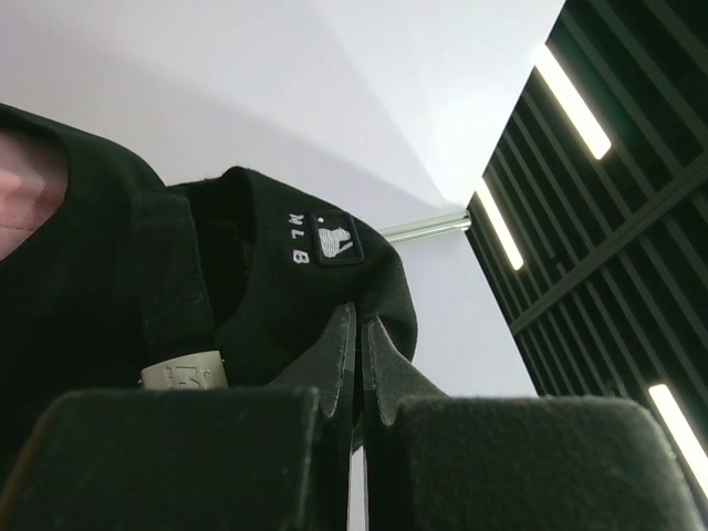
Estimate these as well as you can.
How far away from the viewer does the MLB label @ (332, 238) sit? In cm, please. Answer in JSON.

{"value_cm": 17.6}

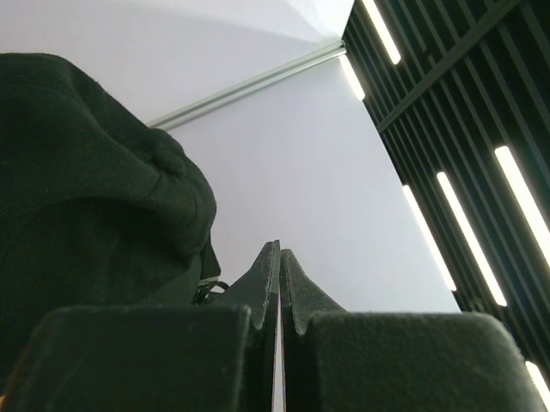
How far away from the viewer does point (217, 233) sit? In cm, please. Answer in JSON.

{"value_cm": 81.2}

